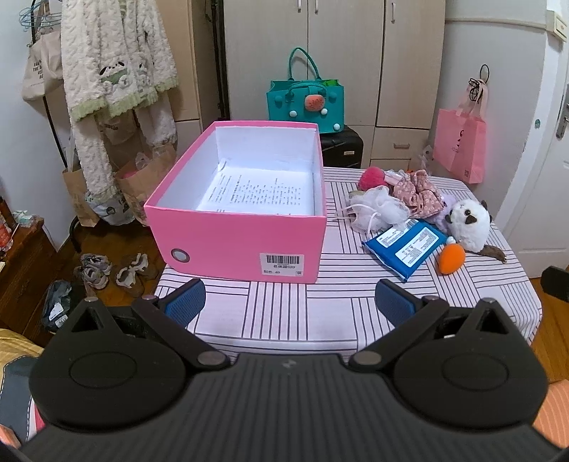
What's farther from the viewpoint: the spot at <435, 161> or the open pink box at <238, 245>?
the spot at <435, 161>
how far the spot at <181, 10> from the open pink box at <238, 245>
(in metres)
1.196m
Please give distance of the spot at <165, 305> from the spot at <293, 137>. (in metres)
0.442m
Between the spot at <181, 10> and the spot at <66, 242>, which is nearer the lens?
the spot at <181, 10>
Relative to the camera, is the spot at <165, 305> farther off than the spot at <425, 132>? (yes/no)
no
What distance is the spot at <350, 78> from the camera at? (in metres)
1.056m
How far off is the spot at <293, 137> from whoever took this picture? (in metres)
0.491m
